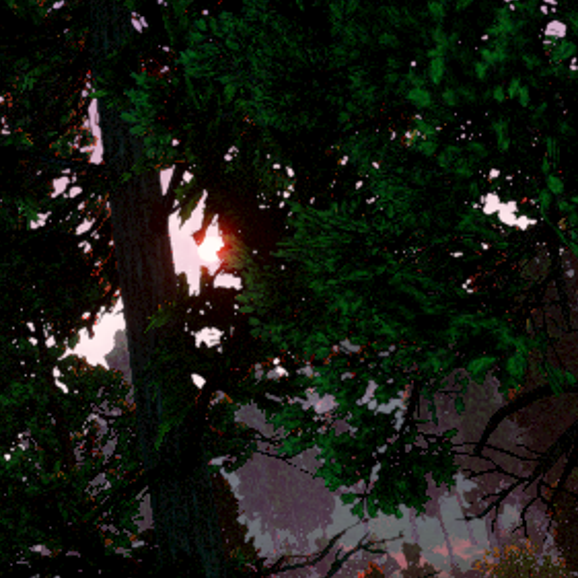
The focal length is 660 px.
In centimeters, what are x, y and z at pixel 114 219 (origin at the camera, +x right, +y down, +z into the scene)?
(-429, -179, 1718)

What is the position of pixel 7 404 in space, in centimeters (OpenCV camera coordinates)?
(-737, 304, 1869)

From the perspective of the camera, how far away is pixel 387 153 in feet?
24.6

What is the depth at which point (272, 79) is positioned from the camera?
24.8ft

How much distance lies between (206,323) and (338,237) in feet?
27.9

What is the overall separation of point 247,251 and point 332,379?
6.87 ft

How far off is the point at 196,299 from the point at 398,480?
5763 millimetres

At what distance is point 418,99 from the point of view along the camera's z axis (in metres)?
4.19

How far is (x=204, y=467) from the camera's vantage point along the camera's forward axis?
15.2m

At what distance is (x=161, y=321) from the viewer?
30.5ft

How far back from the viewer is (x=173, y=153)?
8.00m

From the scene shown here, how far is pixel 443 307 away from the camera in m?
4.58

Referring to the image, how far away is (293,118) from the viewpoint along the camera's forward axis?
7.86m

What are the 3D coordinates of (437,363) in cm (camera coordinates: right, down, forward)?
(105, 51, 452)

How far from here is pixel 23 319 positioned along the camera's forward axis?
76.9ft
